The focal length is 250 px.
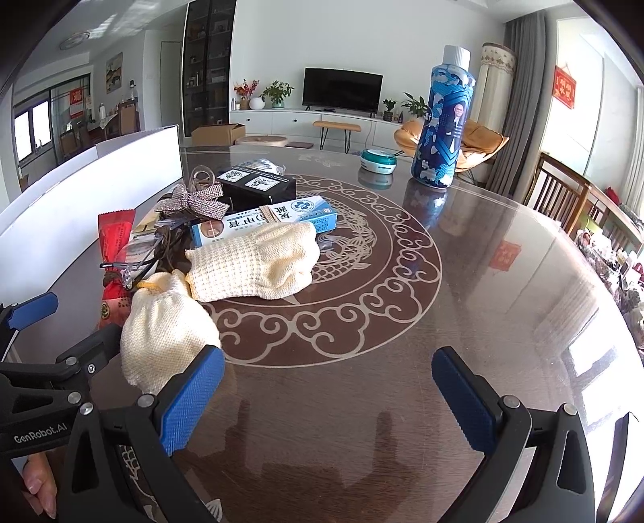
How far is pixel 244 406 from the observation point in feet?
0.41

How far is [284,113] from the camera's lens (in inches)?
94.70

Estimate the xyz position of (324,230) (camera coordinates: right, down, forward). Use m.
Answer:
(-0.002, -0.047, 0.255)

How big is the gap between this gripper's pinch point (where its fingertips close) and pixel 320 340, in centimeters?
3.7

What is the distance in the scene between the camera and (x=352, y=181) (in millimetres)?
390

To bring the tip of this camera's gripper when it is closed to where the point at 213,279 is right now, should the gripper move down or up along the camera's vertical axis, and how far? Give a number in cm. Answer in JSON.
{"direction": "up", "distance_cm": 3.4}

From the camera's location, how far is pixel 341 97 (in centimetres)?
229.3

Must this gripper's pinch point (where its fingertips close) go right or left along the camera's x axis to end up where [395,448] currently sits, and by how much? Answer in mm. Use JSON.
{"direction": "right", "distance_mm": 38}

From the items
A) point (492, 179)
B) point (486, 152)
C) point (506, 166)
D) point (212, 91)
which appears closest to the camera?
point (486, 152)

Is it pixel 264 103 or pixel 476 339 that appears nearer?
pixel 476 339

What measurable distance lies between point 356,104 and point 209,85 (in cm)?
198.5

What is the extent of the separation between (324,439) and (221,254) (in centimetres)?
13.9

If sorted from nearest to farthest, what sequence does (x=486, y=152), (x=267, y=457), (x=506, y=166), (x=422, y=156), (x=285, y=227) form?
1. (x=267, y=457)
2. (x=285, y=227)
3. (x=422, y=156)
4. (x=486, y=152)
5. (x=506, y=166)

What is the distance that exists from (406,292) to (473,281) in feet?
0.29

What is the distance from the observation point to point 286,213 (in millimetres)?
238

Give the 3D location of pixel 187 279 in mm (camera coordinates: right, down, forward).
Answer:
(-96, 2, 153)

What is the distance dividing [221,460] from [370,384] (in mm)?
102

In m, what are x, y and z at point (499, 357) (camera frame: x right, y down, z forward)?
(0.143, 0.068, 0.160)

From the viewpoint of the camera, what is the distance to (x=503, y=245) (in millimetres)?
301

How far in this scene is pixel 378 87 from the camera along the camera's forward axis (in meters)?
2.13

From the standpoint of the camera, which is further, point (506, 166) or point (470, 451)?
point (506, 166)

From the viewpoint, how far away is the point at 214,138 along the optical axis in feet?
7.76

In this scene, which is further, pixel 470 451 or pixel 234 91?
pixel 234 91

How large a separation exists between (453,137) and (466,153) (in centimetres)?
161.3

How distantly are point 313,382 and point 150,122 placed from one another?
5.08 metres

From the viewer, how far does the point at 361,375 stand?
0.484 feet

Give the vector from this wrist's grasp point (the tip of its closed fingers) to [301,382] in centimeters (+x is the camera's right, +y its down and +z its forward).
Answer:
(-1.7, 2.9, 1.2)
